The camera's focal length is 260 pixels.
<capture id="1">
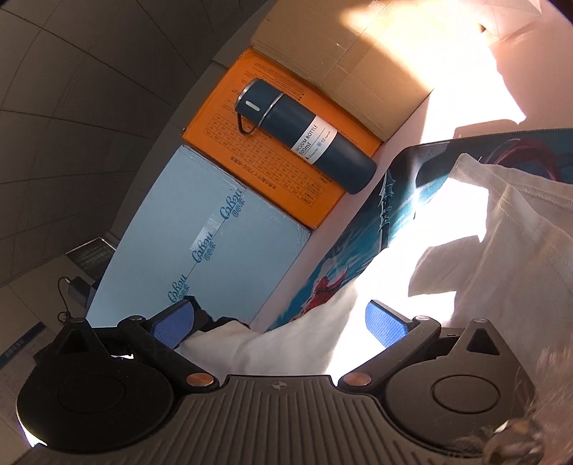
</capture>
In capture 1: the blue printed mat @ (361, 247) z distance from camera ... 1 ft
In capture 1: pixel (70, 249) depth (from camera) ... 10 ft
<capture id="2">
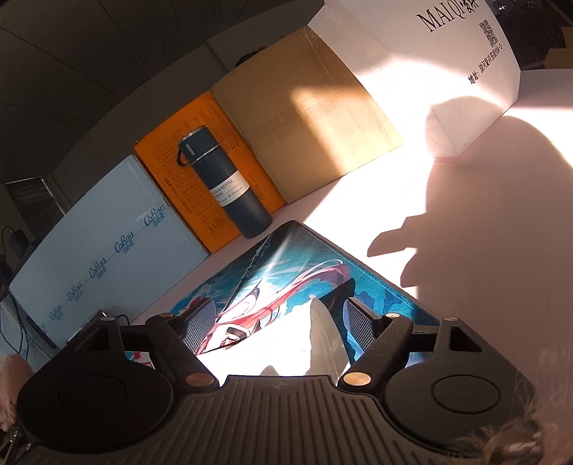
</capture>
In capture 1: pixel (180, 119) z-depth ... 12 ft
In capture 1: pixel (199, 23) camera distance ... 8 ft
